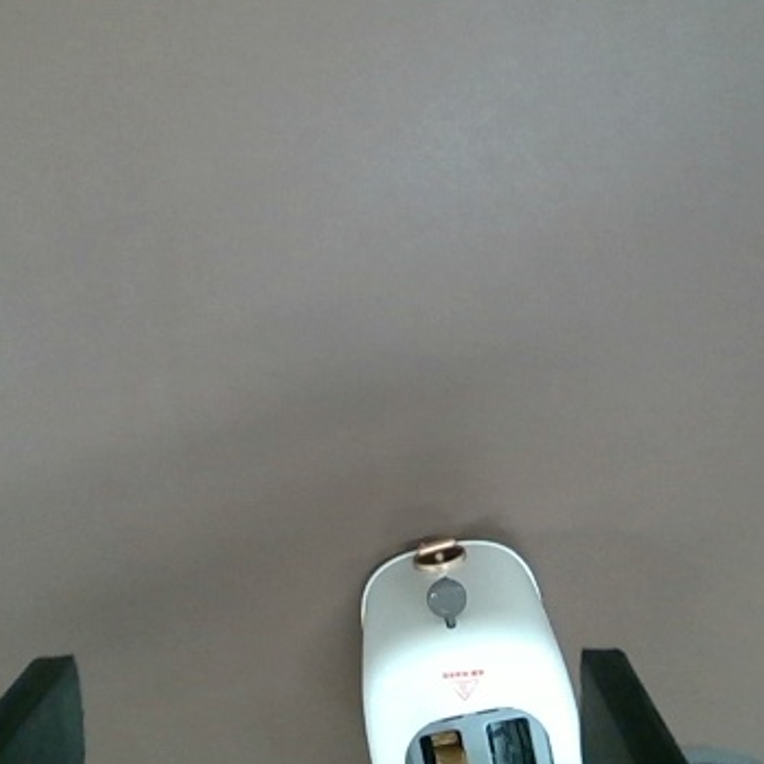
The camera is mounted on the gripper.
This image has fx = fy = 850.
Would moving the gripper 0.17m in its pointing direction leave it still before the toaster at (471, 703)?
yes

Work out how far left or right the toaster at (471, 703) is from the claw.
My estimate is 0.063m to the right.

